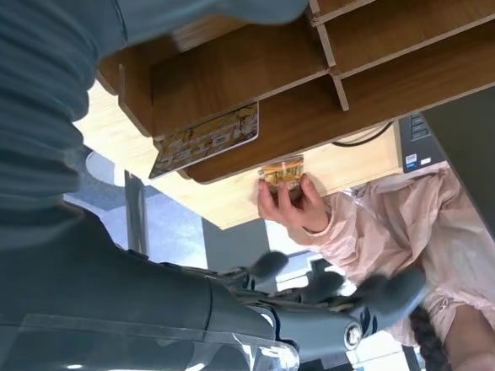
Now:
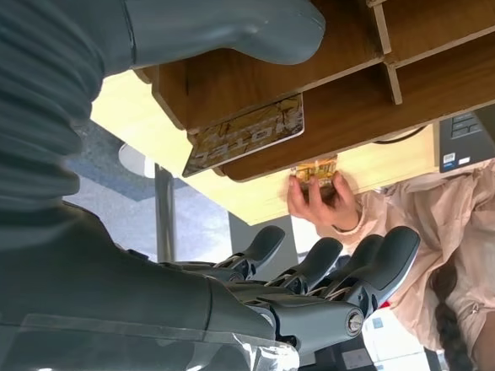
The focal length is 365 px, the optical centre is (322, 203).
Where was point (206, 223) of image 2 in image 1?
[179, 230]
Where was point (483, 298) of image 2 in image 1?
[452, 292]
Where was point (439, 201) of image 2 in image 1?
[407, 200]
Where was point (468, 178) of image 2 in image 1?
[434, 178]
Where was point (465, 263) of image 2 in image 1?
[434, 260]
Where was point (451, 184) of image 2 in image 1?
[418, 184]
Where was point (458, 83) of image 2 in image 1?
[398, 91]
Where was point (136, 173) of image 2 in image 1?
[105, 181]
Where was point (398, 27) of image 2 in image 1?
[341, 43]
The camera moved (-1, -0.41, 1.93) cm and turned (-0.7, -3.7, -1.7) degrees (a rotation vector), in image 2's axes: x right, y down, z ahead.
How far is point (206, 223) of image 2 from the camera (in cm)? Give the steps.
Same point in image 1: (179, 230)
Lens distortion: small
With the camera's turn undone = (179, 230) rotated by (0.7, 3.7, 1.7) degrees = (205, 221)
Parallax in y = 221 - 223 = -2 px, too small to triangulate
Estimated depth ≈ 245.8 cm
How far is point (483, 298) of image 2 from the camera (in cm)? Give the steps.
Same point in image 1: (452, 292)
Lens distortion: small
With the camera's turn undone = (452, 292) rotated by (0.7, 3.7, 1.7) degrees = (476, 294)
Parallax in x = 476 - 483 = -7 px, too small to triangulate
Estimated depth ≈ 71.6 cm
